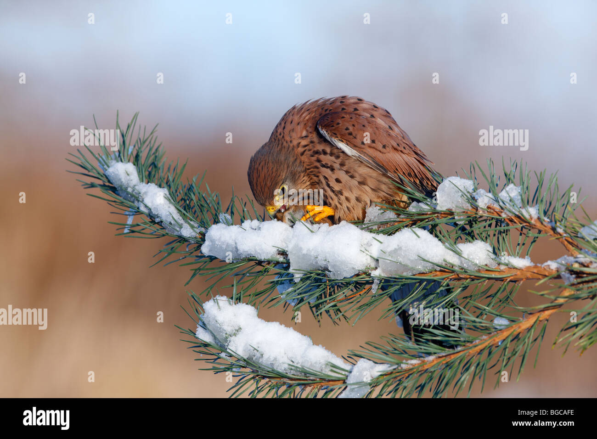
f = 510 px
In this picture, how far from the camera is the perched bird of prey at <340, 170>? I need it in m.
The perched bird of prey at <340, 170> lies at roughly 0.456 meters from the camera.
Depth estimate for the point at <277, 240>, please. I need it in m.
The camera's distance to the point at <277, 240> comes out to 0.321 meters.
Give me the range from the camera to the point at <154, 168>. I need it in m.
In camera coordinates, the point at <154, 168> has a depth of 0.373 meters.
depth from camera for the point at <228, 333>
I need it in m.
Measured from the camera, the point at <228, 333> is 0.293 meters away.
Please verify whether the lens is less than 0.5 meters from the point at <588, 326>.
yes
